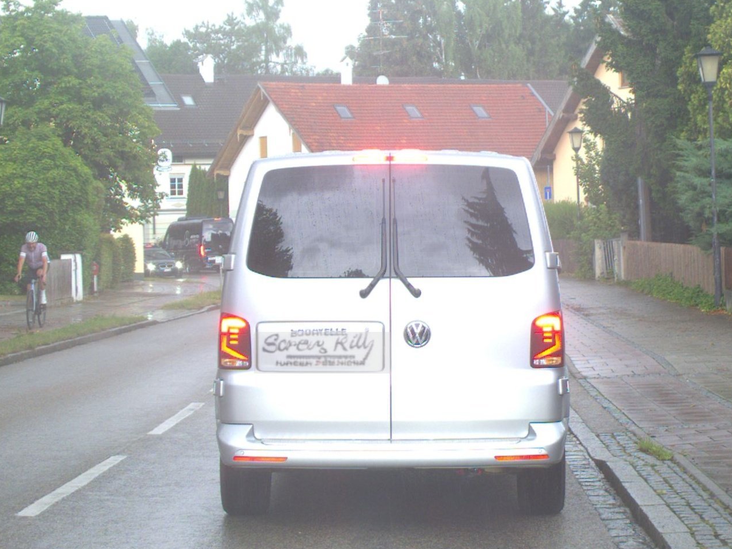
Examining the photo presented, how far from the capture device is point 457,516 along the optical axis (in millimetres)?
9725

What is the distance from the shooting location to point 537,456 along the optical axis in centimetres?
980

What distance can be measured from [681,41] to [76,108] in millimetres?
24761

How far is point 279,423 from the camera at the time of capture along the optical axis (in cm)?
984

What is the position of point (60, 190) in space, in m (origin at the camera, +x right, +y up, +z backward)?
(-8.03, 2.19, -52.13)

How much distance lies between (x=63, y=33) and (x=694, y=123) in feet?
90.7

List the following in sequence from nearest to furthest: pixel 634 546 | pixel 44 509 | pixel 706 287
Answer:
pixel 634 546
pixel 44 509
pixel 706 287

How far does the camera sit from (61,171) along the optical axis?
52394 millimetres

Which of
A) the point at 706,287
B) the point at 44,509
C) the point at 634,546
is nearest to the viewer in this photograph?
the point at 634,546

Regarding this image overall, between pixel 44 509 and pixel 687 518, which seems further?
pixel 44 509

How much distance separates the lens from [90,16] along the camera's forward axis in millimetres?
60234

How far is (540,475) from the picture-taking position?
9.78 m

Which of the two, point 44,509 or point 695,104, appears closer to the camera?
point 44,509

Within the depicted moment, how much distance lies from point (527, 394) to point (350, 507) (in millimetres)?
1039

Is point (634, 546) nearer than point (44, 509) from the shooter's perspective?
Yes

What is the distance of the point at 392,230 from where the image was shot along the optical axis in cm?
986

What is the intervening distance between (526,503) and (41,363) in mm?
16252

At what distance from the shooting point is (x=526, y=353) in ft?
32.2

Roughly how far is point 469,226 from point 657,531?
6.02ft

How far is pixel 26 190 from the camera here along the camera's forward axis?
170ft

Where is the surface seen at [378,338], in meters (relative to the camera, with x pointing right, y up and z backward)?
(0.06, -0.32, -9.85)

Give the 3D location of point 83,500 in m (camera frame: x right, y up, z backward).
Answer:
(-1.64, -1.30, -11.50)

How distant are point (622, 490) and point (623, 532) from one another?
193 cm
